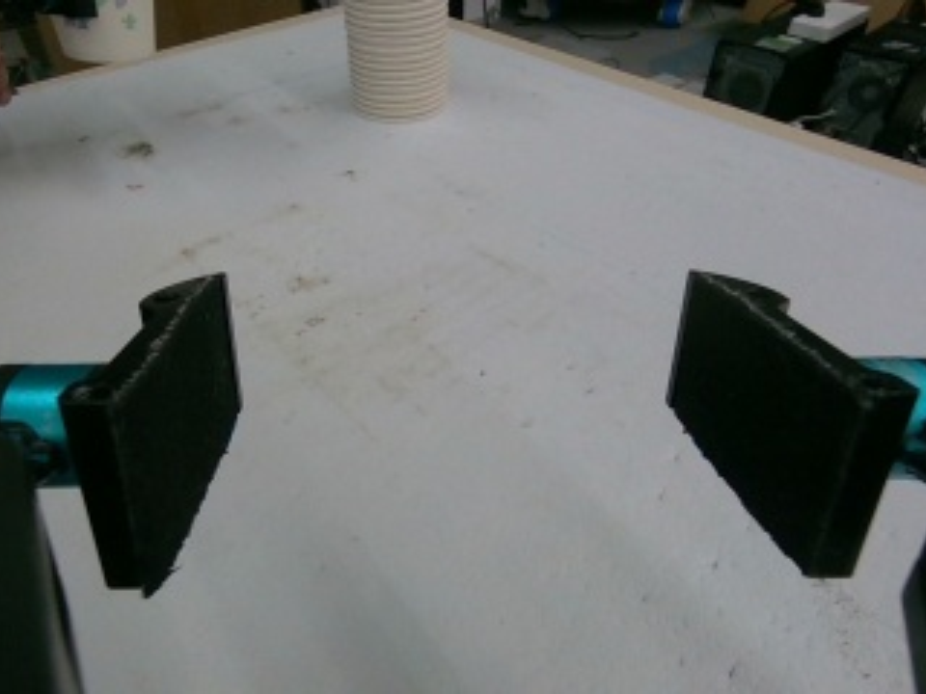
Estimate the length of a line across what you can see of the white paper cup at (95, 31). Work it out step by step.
Physical span ≈ 5.4 cm
Endpoints: (56, 31), (154, 31)
Span in the image = 154 − 56 = 98 px
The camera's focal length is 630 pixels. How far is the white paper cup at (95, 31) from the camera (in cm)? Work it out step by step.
Depth = focal length × physical span / span in the image = 630 × 5.4 / 98 = 34.7 cm
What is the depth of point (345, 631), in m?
0.190
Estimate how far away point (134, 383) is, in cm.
7.5
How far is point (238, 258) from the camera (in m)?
0.336
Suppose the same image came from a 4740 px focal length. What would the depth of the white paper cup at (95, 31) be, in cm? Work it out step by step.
Depth = focal length × physical span / span in the image = 4740 × 5.4 / 98 = 261.2 cm
